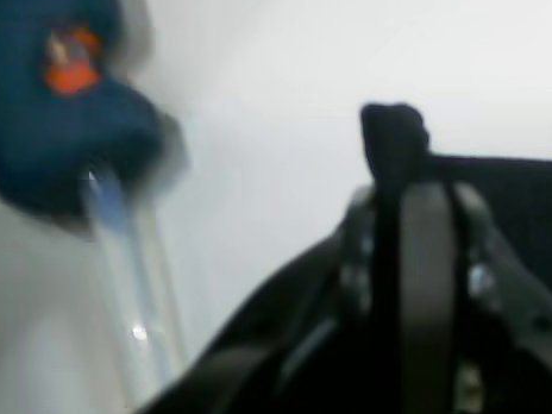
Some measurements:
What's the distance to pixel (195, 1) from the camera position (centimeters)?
~25.6 centimeters
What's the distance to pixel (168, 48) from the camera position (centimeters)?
~25.7 centimeters
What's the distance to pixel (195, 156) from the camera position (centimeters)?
~24.1 centimeters
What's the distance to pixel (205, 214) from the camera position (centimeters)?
~23.4 centimeters
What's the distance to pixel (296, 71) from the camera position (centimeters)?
~23.2 centimeters
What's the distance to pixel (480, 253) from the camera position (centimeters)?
~9.4 centimeters
